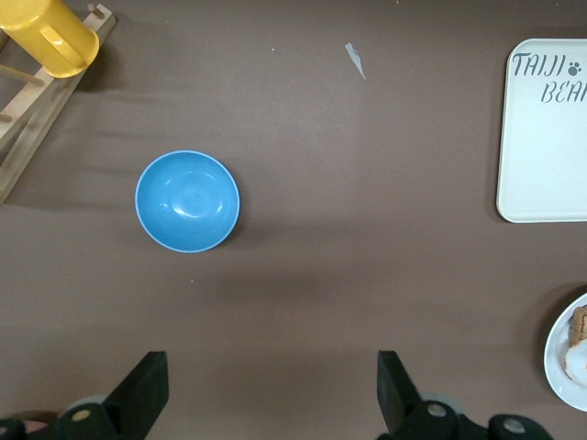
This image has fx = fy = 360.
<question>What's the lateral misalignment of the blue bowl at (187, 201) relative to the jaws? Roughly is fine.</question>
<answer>6 inches left</answer>
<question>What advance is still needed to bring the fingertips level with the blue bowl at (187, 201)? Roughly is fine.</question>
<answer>about 14 inches</answer>
